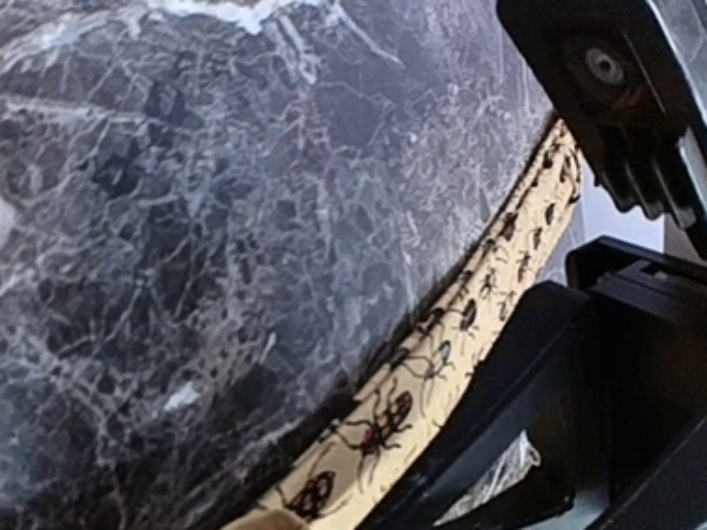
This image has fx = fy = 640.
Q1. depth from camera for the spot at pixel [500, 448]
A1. around 132 millimetres

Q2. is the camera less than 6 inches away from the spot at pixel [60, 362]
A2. yes

